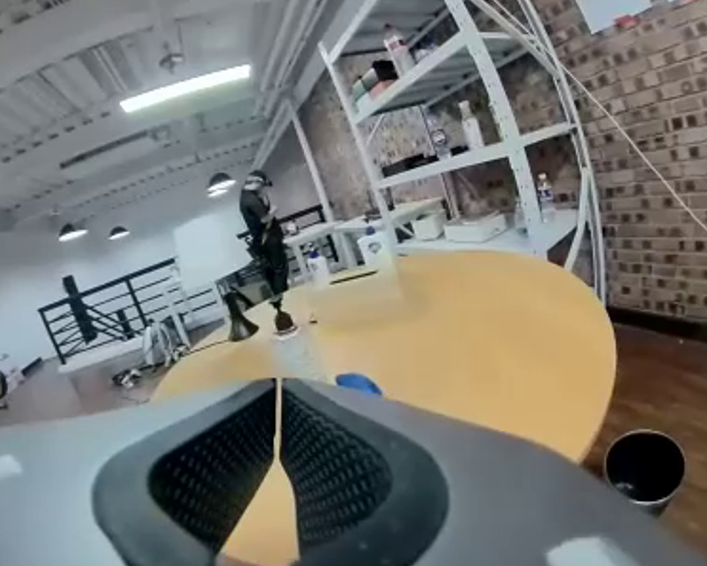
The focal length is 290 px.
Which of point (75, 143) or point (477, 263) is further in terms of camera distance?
point (75, 143)

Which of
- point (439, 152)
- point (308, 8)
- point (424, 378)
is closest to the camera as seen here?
point (424, 378)

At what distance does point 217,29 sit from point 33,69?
5.536 ft

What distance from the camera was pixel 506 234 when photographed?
128.6 centimetres

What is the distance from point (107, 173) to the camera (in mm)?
3240

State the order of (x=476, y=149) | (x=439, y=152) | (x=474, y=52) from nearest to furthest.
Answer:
1. (x=474, y=52)
2. (x=476, y=149)
3. (x=439, y=152)

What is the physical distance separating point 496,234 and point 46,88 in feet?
12.160

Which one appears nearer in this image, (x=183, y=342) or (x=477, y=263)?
(x=477, y=263)

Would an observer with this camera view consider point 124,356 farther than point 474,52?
Yes

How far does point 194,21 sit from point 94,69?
108.5 cm

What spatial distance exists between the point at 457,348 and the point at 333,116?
10.028 ft

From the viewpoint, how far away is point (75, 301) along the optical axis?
280.0 centimetres

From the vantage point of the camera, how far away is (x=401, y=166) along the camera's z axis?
149.1 centimetres

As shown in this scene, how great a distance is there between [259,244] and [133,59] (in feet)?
7.433

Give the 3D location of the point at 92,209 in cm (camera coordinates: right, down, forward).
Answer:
(-424.9, -110.2, 337.1)

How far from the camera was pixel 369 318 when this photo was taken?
691 millimetres

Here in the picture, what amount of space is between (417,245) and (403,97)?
0.822 meters

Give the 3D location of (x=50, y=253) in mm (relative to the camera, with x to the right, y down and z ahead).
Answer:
(-4877, -300, 3049)

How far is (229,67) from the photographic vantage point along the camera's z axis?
72.36 inches

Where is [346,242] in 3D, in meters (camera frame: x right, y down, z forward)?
(-0.055, -0.370, 2.620)

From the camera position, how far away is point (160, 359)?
2369mm

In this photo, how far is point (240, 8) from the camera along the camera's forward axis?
168.8 centimetres

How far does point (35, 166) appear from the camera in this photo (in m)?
1.966
